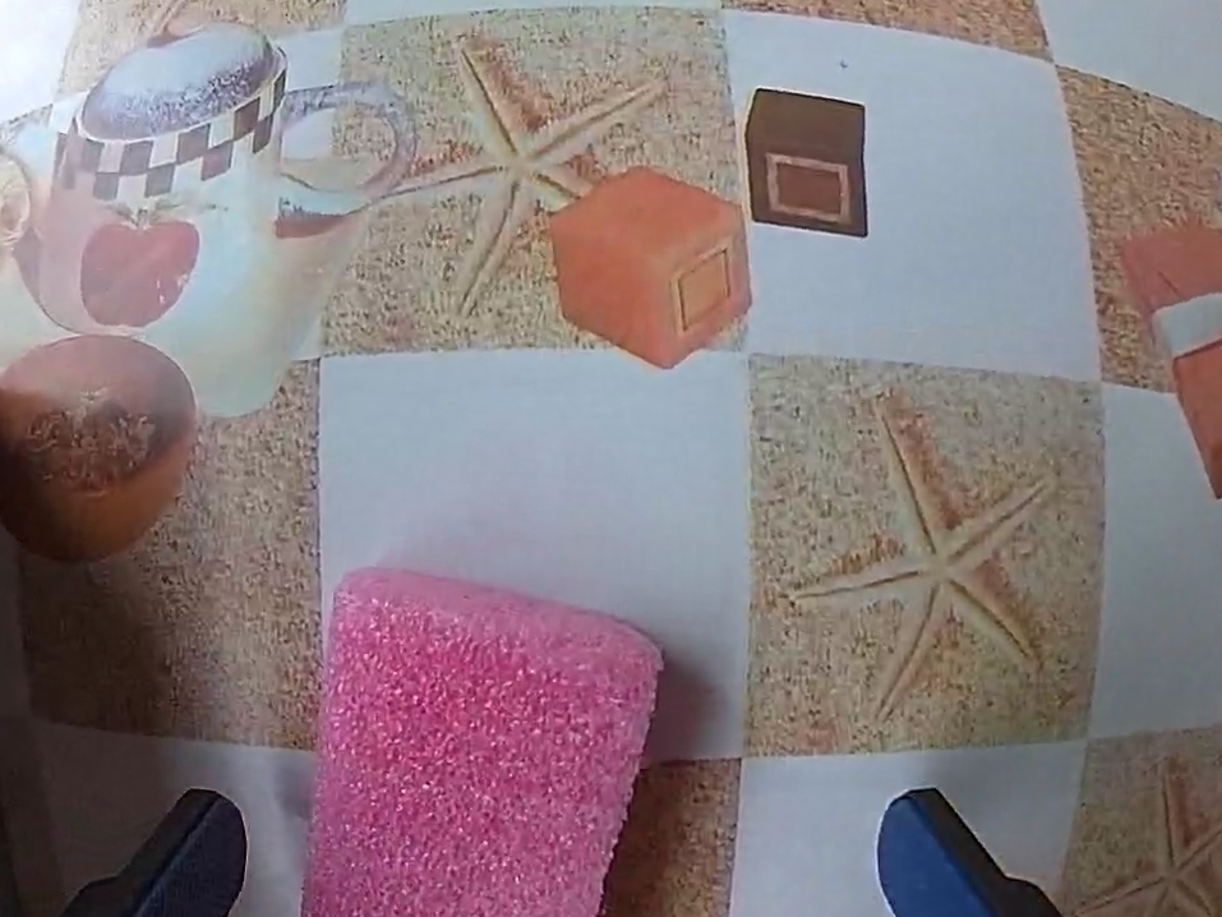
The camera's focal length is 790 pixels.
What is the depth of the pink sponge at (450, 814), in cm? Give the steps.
Real size ≈ 4.1 cm
Opposite edges: (317, 783), (610, 852)
Size in the image = √((610 - 317)² + (852 - 783)²) = 301 px
Distance from the camera = focal length × real size / size in the image = 790 × 4.1 / 301 = 10.8 cm
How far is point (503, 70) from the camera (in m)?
0.109
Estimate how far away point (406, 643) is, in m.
0.100
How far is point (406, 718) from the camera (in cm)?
10.0
